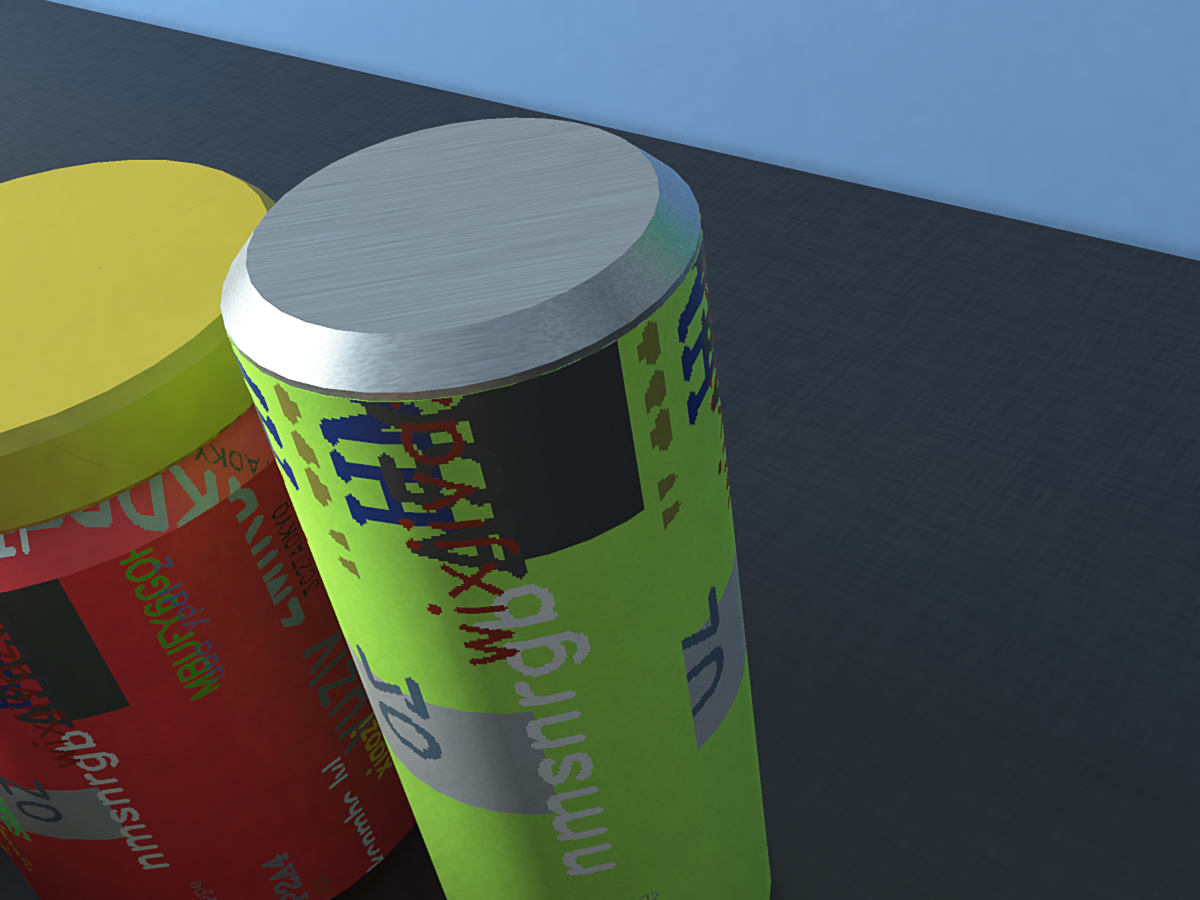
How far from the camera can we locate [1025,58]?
35.9cm

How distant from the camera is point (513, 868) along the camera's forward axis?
17.5 centimetres

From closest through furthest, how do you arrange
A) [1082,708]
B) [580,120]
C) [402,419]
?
[402,419]
[1082,708]
[580,120]

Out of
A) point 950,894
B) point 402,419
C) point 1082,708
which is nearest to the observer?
point 402,419

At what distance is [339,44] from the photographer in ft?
1.803

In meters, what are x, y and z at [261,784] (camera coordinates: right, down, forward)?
(-0.053, 0.052, 0.204)

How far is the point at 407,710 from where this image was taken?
160 mm

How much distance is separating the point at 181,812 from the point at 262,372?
0.098m

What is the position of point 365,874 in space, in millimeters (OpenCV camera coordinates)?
(-42, 77, 236)

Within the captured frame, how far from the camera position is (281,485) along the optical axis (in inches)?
7.26

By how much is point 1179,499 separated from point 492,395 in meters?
0.205

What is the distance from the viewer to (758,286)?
1.199 ft

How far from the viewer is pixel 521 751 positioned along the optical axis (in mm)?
157

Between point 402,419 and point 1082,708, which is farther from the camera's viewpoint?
point 1082,708

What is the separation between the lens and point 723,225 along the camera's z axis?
39.4cm

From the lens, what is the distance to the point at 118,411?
16.4cm

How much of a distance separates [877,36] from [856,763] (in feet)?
0.763

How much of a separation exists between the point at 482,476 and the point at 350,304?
2.1 cm

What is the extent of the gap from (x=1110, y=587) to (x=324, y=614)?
15.8 cm

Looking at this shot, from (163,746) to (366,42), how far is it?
406 mm

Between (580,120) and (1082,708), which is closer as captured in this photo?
(1082,708)

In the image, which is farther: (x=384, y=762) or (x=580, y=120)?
(x=580, y=120)

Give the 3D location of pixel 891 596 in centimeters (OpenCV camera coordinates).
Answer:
(6.0, 3.0, 27.0)
